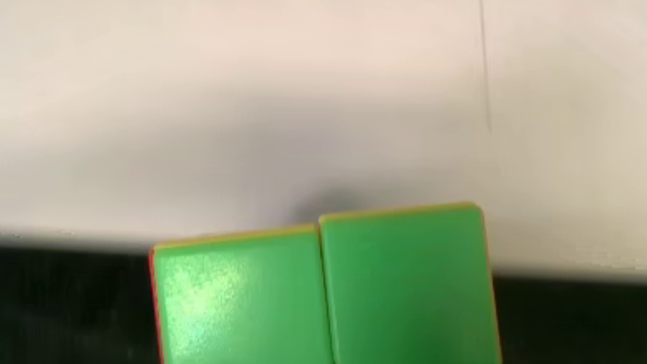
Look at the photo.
Pick the nearer of pixel [467, 270] and pixel [641, 256].
Pixel [467, 270]

Could you figure out which of pixel [636, 173] and pixel [622, 359] is farther away?
Pixel [622, 359]

How far is pixel [170, 127] from where the picture was taken? Roughly is fine.
About 19 cm

